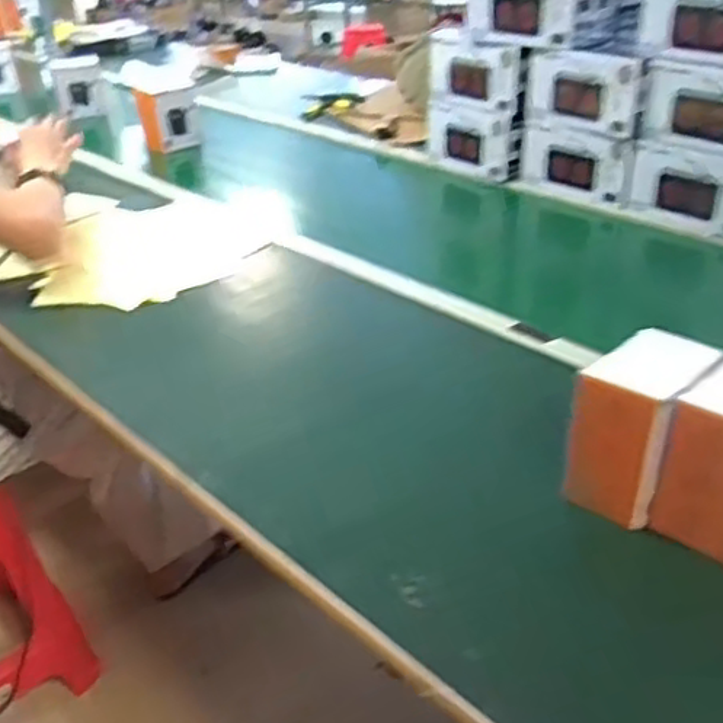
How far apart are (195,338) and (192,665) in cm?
69.0

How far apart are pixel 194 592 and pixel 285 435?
61.1cm

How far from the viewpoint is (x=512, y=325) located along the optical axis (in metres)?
0.90

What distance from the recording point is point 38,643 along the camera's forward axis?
1.20 m

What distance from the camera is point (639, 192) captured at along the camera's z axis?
1.20m

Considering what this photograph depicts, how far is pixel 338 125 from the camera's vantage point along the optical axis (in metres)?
1.69

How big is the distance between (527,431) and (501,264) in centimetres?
62.6

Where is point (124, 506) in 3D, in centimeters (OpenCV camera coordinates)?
(-42.2, 26.4, 144.0)

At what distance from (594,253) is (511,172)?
0.643 ft

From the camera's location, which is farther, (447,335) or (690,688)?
(447,335)

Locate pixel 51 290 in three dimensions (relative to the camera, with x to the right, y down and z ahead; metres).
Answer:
(-0.379, -0.082, 1.024)

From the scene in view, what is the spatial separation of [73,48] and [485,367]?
84.44 inches

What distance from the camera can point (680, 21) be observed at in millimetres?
1119

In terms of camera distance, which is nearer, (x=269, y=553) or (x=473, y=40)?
(x=269, y=553)

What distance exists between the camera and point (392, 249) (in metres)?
1.63

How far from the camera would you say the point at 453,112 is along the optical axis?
55.40 inches

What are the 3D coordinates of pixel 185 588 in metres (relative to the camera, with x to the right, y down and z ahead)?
(-0.334, 0.434, 1.510)

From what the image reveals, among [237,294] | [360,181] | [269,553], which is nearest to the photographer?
[269,553]

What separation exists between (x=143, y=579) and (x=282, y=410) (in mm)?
650

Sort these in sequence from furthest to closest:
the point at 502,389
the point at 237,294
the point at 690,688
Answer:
1. the point at 237,294
2. the point at 502,389
3. the point at 690,688

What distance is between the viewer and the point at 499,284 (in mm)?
1460

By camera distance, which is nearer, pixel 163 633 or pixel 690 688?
pixel 690 688

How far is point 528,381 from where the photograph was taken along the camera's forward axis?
861 mm
